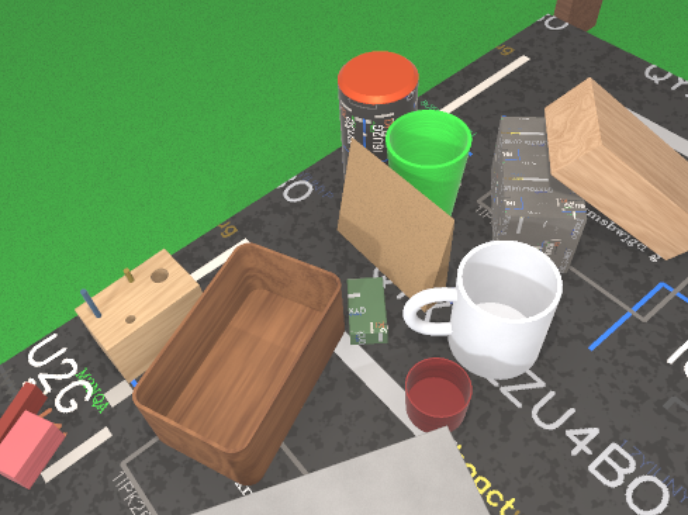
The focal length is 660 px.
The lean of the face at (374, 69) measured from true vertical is 90°.
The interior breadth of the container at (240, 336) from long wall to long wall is 9 centimetres.
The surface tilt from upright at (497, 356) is 0°.
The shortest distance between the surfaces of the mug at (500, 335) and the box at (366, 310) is 2 centimetres.
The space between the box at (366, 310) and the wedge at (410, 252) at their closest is 1 centimetre.
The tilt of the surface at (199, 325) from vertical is 0°.
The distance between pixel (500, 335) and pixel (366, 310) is 11 centimetres.
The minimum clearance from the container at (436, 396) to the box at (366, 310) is 4 centimetres.
